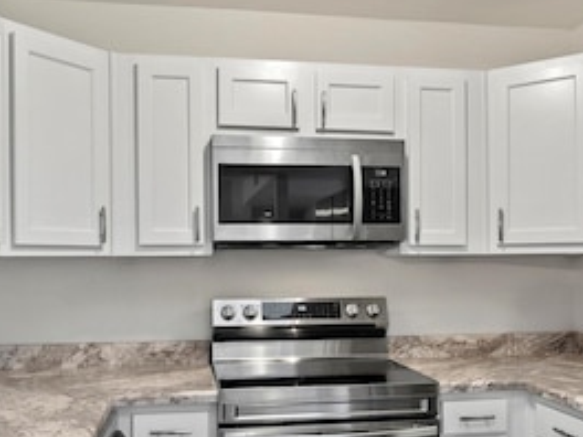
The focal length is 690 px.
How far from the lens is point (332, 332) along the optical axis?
2.98 m

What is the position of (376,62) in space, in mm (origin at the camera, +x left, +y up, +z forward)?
(-395, 722, 3232)

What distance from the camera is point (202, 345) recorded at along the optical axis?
299 centimetres

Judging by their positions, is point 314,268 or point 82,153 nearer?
point 82,153

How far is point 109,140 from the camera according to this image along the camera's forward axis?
8.59 feet

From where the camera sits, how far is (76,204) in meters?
2.52

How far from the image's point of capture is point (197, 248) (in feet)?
8.79

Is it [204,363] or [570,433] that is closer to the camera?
[570,433]

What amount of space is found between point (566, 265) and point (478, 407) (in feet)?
3.60

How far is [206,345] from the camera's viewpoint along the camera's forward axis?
2.99m

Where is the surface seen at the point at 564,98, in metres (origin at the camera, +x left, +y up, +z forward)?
(-1.07, 0.47, 2.72)

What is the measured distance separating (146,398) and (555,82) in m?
1.95

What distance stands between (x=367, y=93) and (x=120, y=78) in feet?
3.17

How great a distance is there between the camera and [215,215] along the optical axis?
104 inches

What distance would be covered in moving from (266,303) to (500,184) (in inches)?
42.7

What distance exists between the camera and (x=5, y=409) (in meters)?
2.11

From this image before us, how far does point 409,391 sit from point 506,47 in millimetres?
1815

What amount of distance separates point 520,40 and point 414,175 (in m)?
1.06

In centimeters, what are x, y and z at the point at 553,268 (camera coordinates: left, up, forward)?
(-124, -24, 327)

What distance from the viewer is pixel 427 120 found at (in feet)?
9.32
